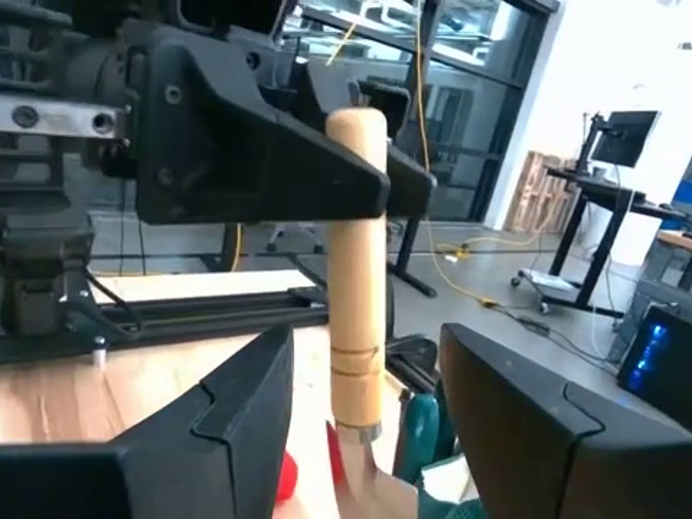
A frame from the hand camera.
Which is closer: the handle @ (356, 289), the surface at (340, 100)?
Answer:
handle @ (356, 289)
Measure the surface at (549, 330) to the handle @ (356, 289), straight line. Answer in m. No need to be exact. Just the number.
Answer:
3.3
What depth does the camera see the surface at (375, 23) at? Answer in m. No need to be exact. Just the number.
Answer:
4.0
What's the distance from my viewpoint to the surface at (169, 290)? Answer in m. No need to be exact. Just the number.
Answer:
0.6
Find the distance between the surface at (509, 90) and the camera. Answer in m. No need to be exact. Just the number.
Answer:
5.1
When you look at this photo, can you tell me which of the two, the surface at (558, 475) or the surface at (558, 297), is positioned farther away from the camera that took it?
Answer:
surface at (558, 297)
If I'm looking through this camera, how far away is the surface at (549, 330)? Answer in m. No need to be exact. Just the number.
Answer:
3.1
